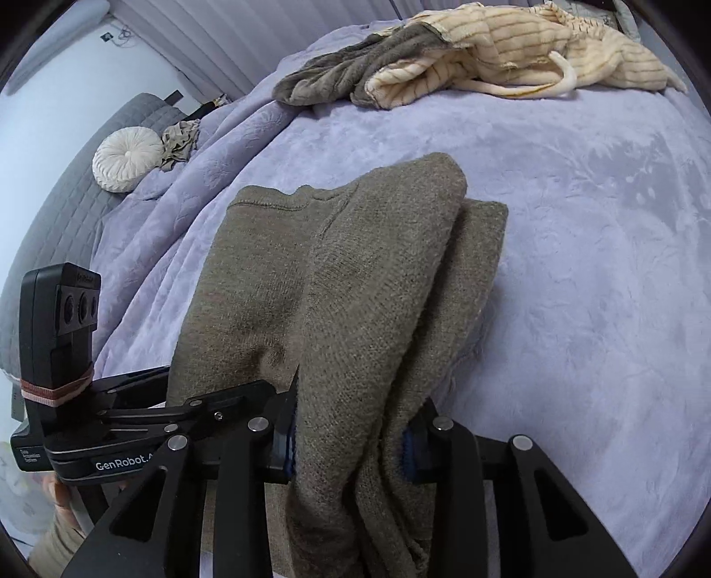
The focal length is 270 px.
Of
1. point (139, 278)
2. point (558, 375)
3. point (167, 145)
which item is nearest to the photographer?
point (558, 375)

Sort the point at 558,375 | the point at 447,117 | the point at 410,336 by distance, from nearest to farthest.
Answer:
the point at 410,336 → the point at 558,375 → the point at 447,117

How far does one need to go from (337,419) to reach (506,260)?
0.505 ft

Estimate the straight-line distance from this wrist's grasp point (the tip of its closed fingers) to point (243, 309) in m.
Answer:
0.074

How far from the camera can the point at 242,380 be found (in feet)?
0.480

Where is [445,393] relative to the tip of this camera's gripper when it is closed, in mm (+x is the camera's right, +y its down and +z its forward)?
(58, 17, 22)

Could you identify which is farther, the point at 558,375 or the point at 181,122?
the point at 181,122

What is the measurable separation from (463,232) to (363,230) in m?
0.040

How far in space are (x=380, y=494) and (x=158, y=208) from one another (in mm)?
586

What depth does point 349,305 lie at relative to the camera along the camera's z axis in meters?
0.096

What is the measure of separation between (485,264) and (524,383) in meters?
0.092

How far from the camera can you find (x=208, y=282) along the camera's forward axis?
170 millimetres

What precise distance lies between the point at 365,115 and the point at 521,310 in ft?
1.091

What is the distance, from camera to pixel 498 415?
0.431 ft

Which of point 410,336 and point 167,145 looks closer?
point 410,336

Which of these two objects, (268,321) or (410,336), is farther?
(268,321)

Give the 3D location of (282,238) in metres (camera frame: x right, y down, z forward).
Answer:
(-0.045, -0.045, 0.181)

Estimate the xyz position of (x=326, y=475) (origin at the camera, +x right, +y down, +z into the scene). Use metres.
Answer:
(-0.007, 0.053, 0.072)

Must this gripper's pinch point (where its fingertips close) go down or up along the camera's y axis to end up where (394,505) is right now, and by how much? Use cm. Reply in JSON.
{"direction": "down", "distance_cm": 3.7}

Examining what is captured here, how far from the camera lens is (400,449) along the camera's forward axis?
0.257ft

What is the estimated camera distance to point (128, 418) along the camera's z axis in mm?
93

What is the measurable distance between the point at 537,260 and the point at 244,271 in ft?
0.639

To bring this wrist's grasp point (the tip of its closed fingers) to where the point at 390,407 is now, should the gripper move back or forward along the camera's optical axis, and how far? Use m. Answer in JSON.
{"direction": "back", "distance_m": 0.046}

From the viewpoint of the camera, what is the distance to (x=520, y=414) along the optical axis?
125 millimetres

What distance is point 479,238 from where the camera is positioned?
0.296 ft

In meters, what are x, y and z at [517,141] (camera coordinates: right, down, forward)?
(0.151, -0.145, 0.177)

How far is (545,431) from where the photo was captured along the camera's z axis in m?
0.113
